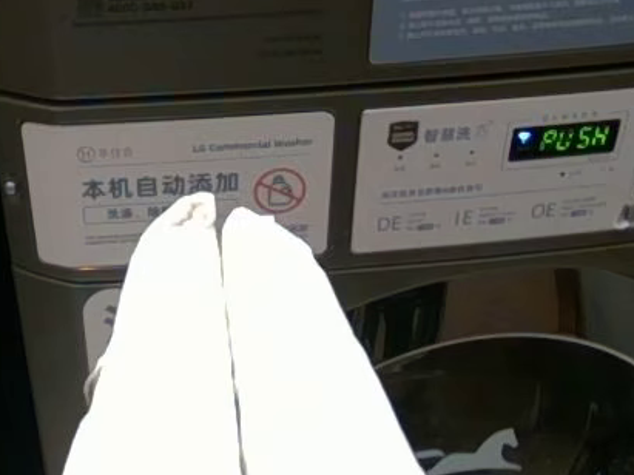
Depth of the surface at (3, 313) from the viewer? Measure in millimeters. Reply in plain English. The surface at (3, 313) lies at roughly 743 mm from the camera.
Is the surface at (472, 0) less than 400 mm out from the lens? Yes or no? No.
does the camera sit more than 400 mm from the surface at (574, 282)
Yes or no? Yes.
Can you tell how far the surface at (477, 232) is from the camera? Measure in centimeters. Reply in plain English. From the lens, the surface at (477, 232) is about 70.6 cm away.
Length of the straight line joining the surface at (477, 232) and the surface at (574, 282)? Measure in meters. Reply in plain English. From the surface at (477, 232) to the surface at (574, 282) it is 0.098 m.
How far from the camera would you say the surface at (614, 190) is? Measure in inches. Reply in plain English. Along the camera's viewing axis, the surface at (614, 190) is 28.1 in out.
